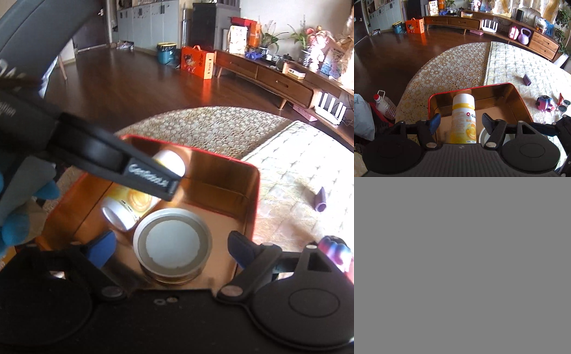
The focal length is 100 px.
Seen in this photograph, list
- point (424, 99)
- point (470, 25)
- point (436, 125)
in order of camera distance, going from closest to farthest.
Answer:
point (436, 125) → point (424, 99) → point (470, 25)

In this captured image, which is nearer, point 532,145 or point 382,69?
point 532,145

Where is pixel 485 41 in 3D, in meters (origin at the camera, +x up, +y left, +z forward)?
(0.820, -0.401, 1.520)

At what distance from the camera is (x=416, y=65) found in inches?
44.22

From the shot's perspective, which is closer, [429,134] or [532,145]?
[532,145]

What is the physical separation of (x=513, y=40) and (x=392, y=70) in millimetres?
1809

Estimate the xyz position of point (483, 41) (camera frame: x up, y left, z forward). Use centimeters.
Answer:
(82.6, -36.3, 152.7)

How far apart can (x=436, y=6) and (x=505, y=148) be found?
7.404 feet

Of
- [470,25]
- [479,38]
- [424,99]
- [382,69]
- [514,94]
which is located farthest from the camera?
[479,38]

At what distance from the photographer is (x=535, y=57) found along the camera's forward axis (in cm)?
42.0

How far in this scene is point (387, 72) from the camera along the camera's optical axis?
1.062 meters

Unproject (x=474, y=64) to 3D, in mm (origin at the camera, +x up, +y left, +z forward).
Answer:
(93, -48, 348)

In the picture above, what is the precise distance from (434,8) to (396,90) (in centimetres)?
169.6

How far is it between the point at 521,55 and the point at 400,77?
45.71 inches

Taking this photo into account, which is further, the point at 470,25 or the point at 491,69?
the point at 470,25

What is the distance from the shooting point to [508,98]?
0.745ft

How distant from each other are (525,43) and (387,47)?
8.066ft

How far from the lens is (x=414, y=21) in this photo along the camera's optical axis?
153.0 cm

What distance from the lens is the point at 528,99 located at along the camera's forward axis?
0.844ft

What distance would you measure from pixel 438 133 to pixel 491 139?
160 mm

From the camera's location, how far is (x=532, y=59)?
399mm

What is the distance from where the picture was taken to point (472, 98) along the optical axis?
204 millimetres

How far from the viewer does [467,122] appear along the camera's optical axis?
0.164 metres
